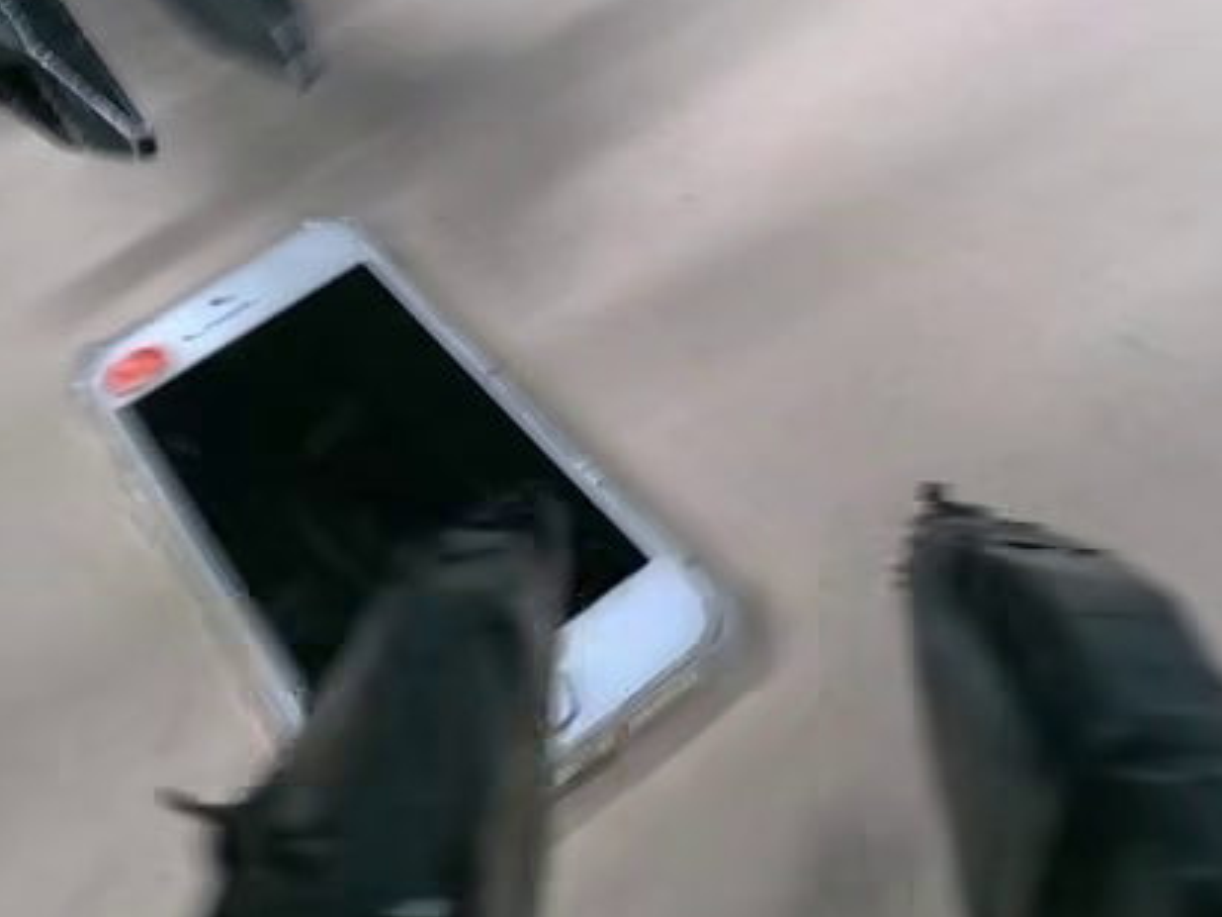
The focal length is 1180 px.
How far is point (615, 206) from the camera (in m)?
0.217
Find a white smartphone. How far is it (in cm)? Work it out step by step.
Position in the image: (309, 422)
Edges: (257, 651), (517, 391)
Span in pixels = √((517 - 257)² + (651 - 391)²) = 368 px
Actual span ≈ 5.6 cm
Depth = focal length · actual span / span in pixels = 1180 · 5.6 / 368 = 18.0 cm
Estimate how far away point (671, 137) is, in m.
0.225
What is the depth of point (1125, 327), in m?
0.176
